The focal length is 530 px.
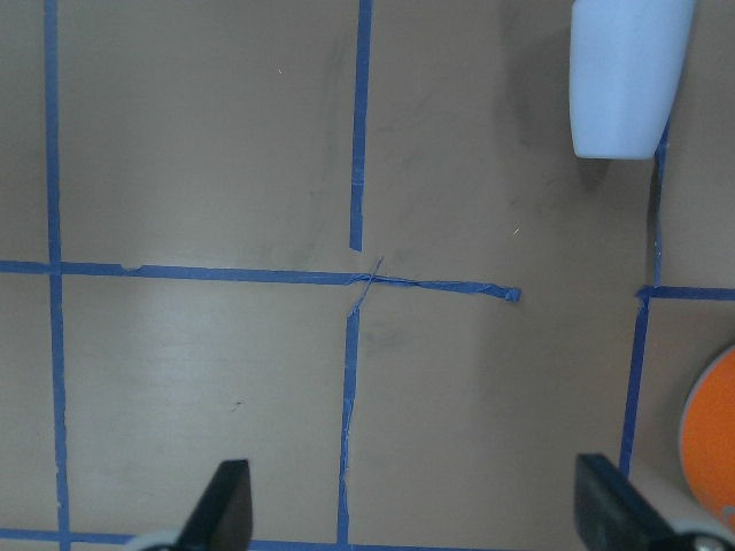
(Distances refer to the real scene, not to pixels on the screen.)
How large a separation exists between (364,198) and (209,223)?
12.6 centimetres

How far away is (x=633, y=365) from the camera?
1.453ft

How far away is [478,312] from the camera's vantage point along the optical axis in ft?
1.434

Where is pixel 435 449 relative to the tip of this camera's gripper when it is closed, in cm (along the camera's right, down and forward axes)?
(4.5, 8.8, 29.3)

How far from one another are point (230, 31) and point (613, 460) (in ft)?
1.541

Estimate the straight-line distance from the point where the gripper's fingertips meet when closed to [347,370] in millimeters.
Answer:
286

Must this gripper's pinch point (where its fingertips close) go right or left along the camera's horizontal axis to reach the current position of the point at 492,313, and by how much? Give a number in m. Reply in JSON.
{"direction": "right", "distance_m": 0.089}

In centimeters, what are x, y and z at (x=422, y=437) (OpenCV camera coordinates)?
(4.5, 13.6, 45.2)

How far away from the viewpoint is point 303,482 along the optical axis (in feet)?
1.501

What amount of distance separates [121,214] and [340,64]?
21.0 centimetres

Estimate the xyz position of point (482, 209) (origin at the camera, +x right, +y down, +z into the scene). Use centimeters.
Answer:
(9.1, -5.4, 42.6)

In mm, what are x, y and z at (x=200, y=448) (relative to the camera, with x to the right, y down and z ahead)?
(-143, 145, 453)

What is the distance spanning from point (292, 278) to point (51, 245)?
19.7 centimetres

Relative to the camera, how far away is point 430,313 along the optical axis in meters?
0.437

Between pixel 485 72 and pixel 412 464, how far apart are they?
0.325m

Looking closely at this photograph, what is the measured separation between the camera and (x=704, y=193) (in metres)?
0.424

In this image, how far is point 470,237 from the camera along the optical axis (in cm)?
42.9

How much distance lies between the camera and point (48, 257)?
0.432 m

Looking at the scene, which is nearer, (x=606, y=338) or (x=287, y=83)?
(x=287, y=83)

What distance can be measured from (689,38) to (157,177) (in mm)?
429

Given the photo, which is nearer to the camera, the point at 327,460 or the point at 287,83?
the point at 287,83

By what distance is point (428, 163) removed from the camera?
42.1cm

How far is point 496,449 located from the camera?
453mm

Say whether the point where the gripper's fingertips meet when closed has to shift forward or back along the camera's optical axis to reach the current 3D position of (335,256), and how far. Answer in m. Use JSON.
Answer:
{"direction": "forward", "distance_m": 0.271}
